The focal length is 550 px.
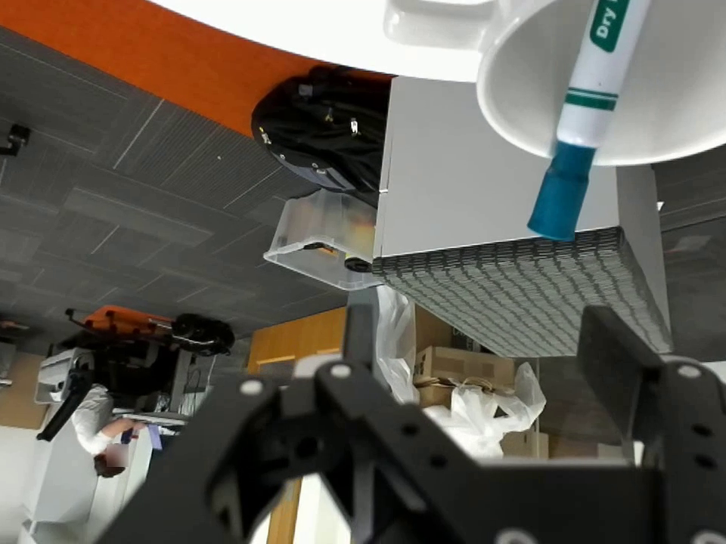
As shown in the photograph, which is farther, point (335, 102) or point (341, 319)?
point (341, 319)

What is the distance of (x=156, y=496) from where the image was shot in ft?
0.282

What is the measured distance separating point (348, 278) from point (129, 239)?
4.268ft

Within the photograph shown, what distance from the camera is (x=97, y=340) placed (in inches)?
205.57

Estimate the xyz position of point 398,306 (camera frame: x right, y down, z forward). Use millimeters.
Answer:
(144, 140, 2257)

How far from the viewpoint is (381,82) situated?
143.2 centimetres

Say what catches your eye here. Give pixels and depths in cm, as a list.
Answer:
- cup [702,99]: 18.3 cm
- marker [584,113]: 18.5 cm

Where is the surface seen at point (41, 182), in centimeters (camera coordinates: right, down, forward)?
(-133.1, -37.2, 232.8)

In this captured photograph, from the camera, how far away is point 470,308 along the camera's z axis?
126.1 centimetres

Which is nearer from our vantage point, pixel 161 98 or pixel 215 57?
pixel 215 57

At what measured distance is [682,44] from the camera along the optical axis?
180mm

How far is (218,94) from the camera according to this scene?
1.594 m

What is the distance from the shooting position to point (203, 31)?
135.8cm

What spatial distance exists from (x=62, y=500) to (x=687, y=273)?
712.9 cm

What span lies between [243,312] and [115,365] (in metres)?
1.547

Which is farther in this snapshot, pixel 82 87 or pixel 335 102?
pixel 82 87

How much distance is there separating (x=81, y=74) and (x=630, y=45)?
1.729 meters

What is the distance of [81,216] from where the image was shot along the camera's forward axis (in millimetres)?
2666
